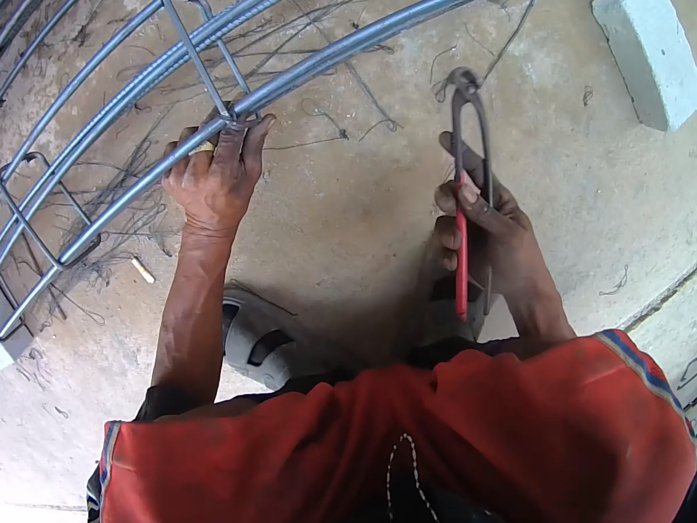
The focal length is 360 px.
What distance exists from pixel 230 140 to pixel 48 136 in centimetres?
33.8

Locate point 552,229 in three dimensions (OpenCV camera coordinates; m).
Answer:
(0.289, -0.045, 0.449)

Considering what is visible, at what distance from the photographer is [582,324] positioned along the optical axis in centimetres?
52.7

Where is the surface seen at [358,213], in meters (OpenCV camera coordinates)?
(0.013, -0.057, 0.428)

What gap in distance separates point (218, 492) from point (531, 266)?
0.899 ft

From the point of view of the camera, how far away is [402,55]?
35.1 centimetres

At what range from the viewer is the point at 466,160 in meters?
0.285

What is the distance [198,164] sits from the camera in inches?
10.24

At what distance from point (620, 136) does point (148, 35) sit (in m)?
0.641

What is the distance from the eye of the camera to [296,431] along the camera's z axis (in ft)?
0.627

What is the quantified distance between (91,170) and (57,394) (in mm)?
542

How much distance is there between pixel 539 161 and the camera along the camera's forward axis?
407 millimetres

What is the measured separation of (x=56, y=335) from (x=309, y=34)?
64.4cm

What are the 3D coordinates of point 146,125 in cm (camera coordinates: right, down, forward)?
(-24.1, -16.4, 36.2)

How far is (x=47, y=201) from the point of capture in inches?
14.91

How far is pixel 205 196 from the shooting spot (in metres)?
0.272

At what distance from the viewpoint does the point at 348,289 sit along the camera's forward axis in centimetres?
47.2
